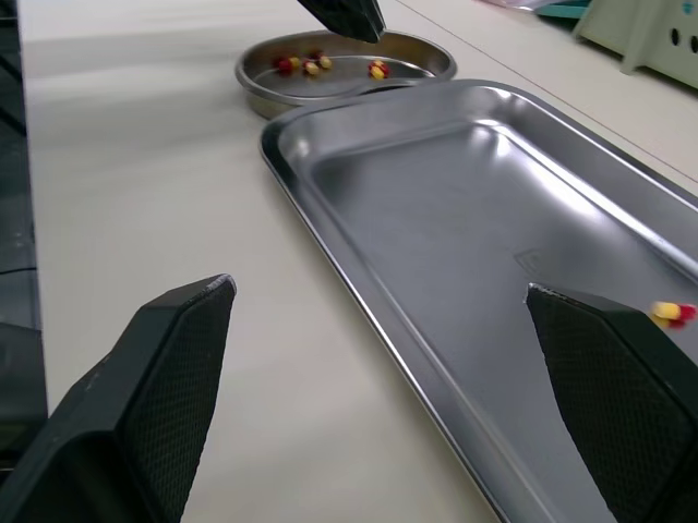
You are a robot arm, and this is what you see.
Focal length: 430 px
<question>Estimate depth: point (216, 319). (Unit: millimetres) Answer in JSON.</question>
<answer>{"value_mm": 90}</answer>
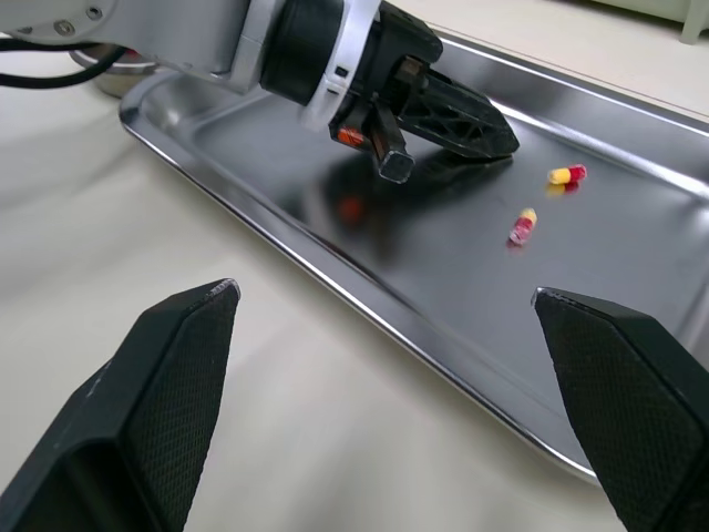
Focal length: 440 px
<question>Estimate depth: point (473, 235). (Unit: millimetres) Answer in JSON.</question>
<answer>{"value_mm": 195}</answer>
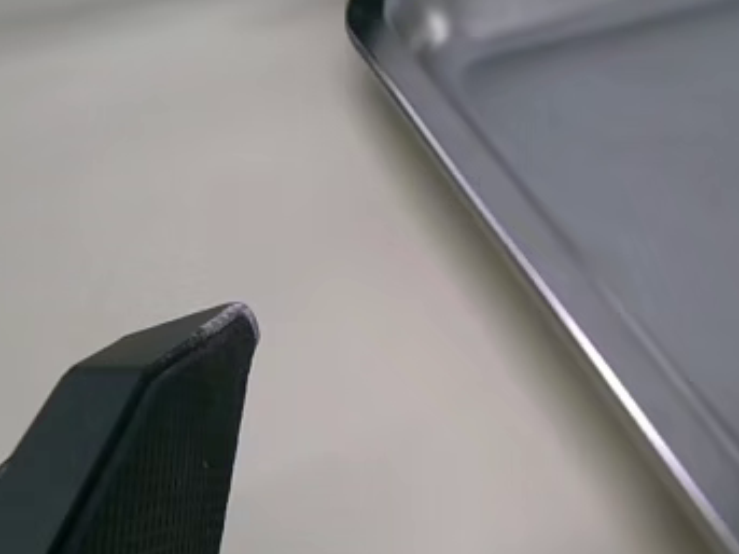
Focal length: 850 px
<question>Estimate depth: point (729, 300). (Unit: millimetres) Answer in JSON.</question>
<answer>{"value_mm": 180}</answer>
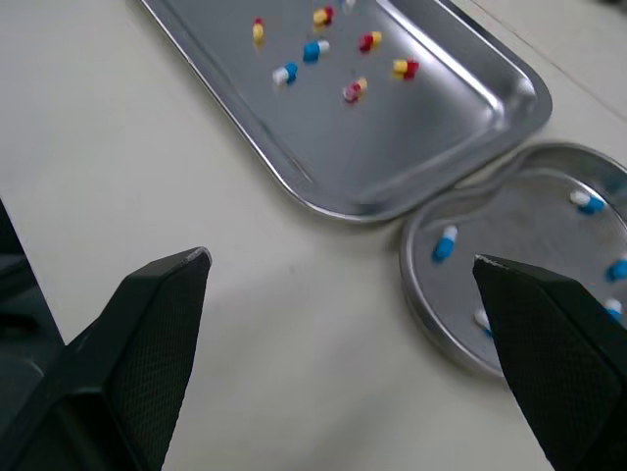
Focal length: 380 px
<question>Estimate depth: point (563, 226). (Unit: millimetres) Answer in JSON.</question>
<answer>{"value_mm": 230}</answer>
